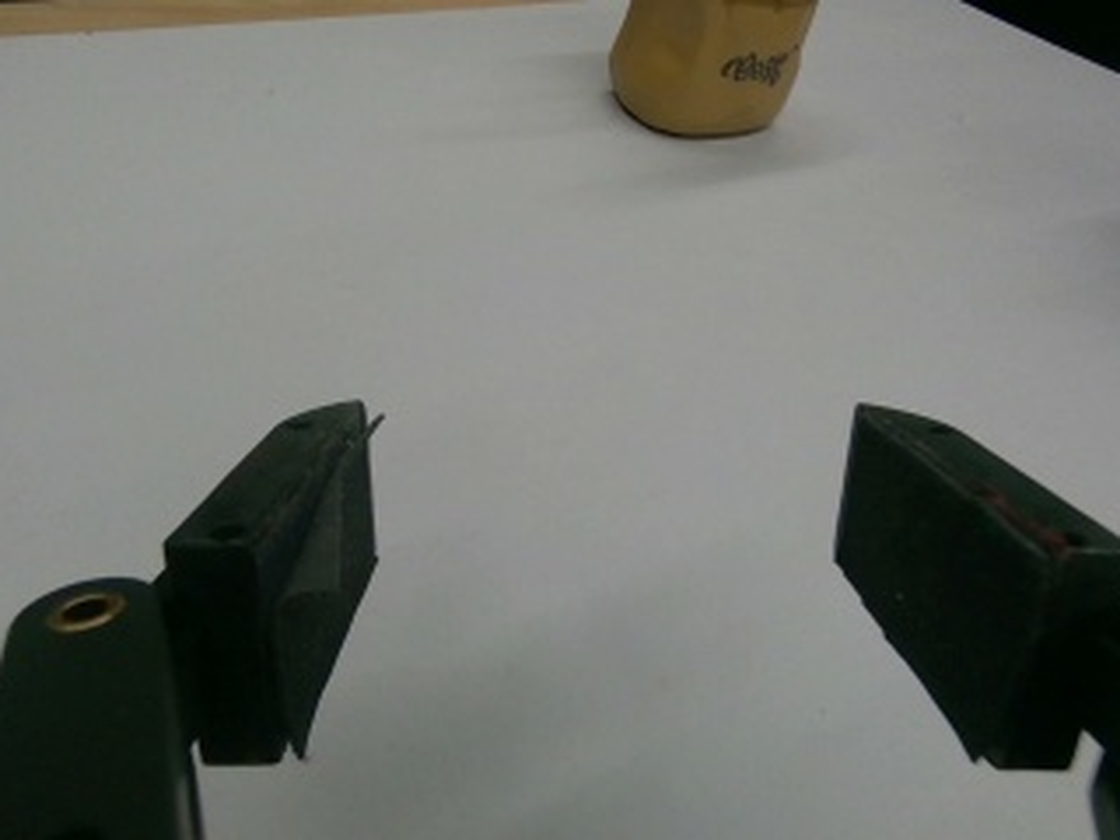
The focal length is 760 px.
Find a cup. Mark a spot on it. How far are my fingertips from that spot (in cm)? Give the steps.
Where the fingertips would meet: at (600, 471), depth ≈ 11.4 cm
Cup: at (712, 61), depth ≈ 31.8 cm
Forward = object depth − fingertip depth = 31.8 − 11.4 = 20.4 cm
Right of the fingertips ≈ 6.4 cm
Down from the fingertips ≈ -15.9 cm
Total distance = √(forward² + right² + down²) = √(20.4² + 6.4² + (-15.9)²) = 26.6 cm
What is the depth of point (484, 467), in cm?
19.9
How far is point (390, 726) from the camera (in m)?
0.15
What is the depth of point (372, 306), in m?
0.24
